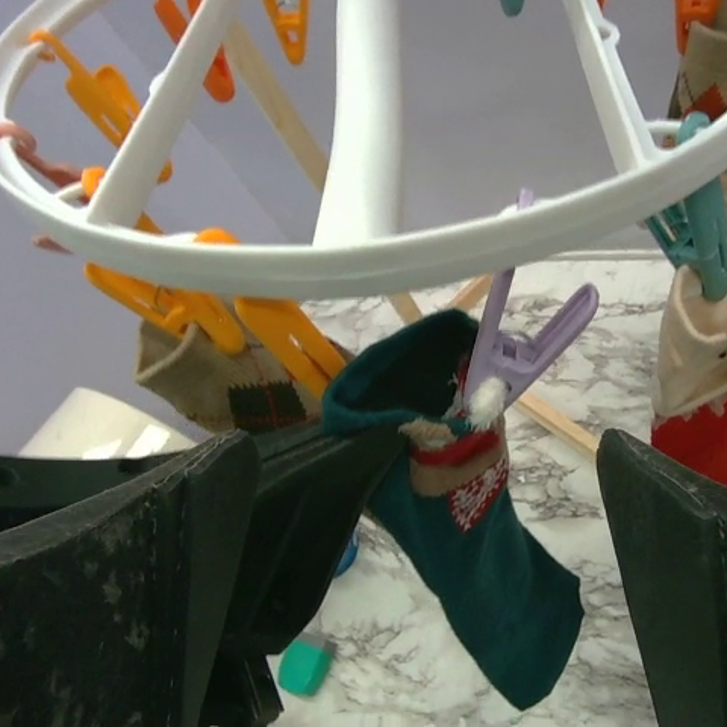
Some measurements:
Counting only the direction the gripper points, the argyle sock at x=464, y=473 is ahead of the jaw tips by 0.03 m.
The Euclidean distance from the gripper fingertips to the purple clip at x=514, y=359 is 0.06 m.
